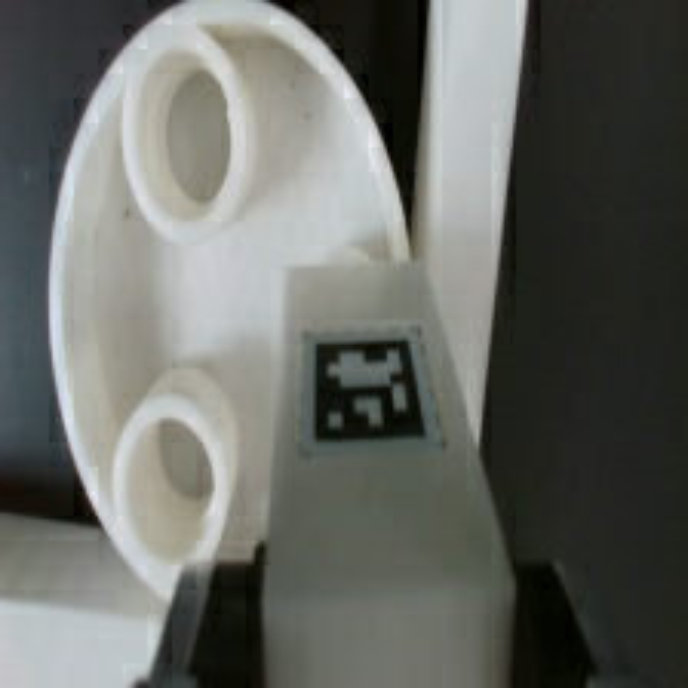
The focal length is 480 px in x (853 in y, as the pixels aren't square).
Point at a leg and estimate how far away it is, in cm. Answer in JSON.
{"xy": [376, 462], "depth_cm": 8.1}
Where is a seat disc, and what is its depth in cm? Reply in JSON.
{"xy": [216, 293], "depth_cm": 16.1}
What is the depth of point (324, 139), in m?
0.16
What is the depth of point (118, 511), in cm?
14.5
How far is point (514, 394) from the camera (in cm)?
17.4
